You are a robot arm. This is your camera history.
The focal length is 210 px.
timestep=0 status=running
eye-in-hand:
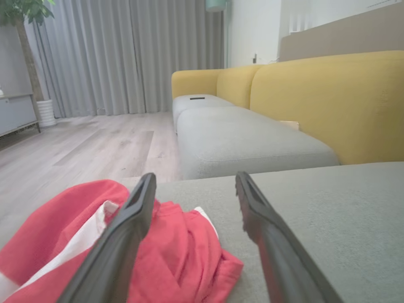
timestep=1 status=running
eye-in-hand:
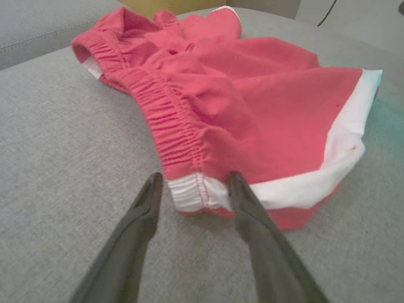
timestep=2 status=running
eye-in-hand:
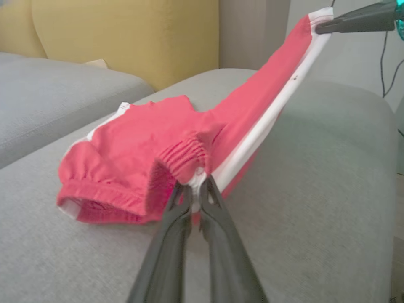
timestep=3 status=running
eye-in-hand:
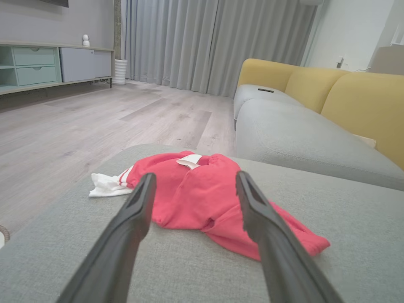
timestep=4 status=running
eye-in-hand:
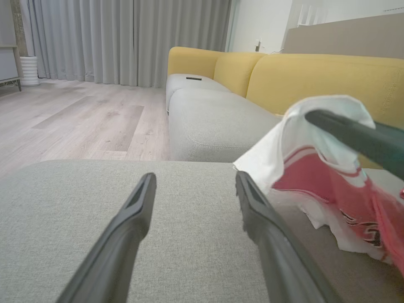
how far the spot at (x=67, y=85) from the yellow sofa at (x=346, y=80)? 341.0 cm.
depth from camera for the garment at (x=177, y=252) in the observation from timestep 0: 22.7 cm.
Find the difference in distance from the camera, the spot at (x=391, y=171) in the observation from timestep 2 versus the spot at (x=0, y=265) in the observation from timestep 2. 11.6 cm.
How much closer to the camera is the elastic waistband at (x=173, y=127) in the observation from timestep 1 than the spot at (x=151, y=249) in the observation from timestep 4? 13.7 cm.
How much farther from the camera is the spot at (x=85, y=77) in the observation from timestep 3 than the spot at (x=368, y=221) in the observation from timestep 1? 212.6 cm.
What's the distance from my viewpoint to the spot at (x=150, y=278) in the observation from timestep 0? 18.7 cm.
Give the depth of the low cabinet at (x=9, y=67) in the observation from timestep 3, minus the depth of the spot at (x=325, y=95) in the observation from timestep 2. 101.1 cm.
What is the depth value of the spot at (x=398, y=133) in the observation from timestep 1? 21.4 cm.
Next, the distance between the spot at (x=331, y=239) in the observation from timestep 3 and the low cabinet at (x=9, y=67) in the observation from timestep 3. 212.6 cm.
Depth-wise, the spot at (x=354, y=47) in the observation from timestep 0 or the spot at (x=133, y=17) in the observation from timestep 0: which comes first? The spot at (x=354, y=47) in the observation from timestep 0.
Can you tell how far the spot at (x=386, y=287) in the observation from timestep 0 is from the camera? 22.5 cm.
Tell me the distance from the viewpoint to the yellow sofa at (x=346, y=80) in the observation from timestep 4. 79.1 cm.
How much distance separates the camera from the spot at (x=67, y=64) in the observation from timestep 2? 93.1 cm.
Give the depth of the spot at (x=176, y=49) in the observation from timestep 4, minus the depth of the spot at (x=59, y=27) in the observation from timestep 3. 51.3 cm.
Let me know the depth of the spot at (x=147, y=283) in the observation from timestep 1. 9.1 cm.
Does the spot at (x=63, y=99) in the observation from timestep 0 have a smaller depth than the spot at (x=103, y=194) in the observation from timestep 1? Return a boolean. False
